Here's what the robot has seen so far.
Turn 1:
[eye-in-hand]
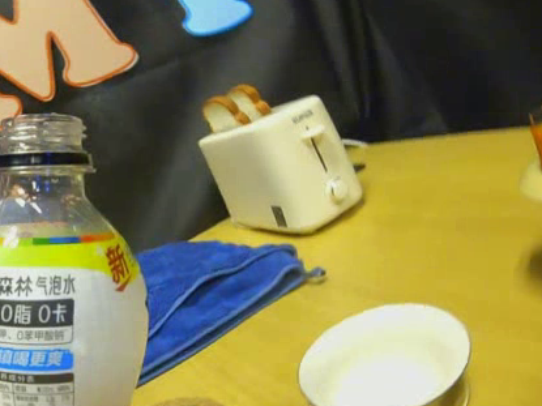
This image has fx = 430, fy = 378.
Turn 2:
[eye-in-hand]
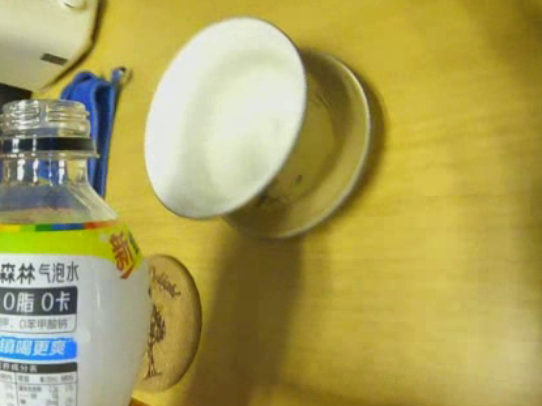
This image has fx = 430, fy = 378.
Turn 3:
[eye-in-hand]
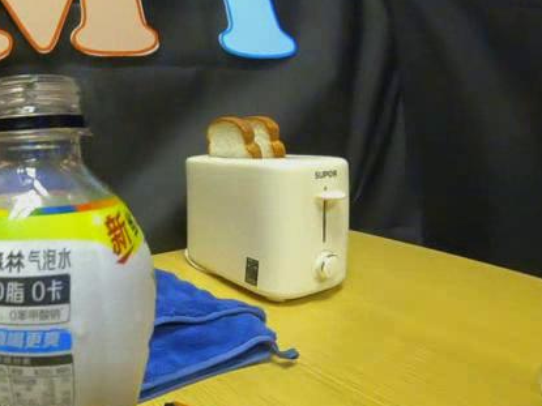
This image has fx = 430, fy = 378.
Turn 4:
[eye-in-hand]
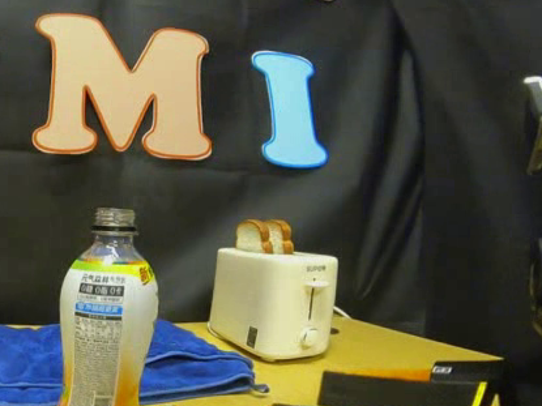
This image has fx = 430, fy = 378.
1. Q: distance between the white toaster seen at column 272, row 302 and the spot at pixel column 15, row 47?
~637 mm.
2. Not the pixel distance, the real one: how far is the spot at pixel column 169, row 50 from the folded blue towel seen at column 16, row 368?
~700 mm.
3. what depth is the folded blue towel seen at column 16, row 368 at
~302 mm.
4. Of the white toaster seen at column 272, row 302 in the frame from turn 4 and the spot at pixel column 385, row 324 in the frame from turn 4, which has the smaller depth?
The white toaster seen at column 272, row 302 in the frame from turn 4.
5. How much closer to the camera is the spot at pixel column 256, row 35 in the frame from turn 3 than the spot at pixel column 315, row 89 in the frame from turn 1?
151 mm.
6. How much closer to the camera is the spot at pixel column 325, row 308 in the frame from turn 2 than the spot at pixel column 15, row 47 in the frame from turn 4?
424 mm.
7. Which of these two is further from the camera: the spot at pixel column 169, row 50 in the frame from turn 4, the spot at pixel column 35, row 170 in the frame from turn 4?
The spot at pixel column 169, row 50 in the frame from turn 4.
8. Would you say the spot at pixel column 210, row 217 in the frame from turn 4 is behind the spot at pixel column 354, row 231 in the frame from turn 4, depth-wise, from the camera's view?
No.
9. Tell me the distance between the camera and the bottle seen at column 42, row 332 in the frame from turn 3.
~72 mm.
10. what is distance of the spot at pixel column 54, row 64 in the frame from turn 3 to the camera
~487 mm.
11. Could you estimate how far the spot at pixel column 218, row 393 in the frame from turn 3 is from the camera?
~251 mm.
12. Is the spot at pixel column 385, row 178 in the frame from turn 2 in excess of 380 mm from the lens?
No.
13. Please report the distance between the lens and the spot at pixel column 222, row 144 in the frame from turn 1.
~547 mm.
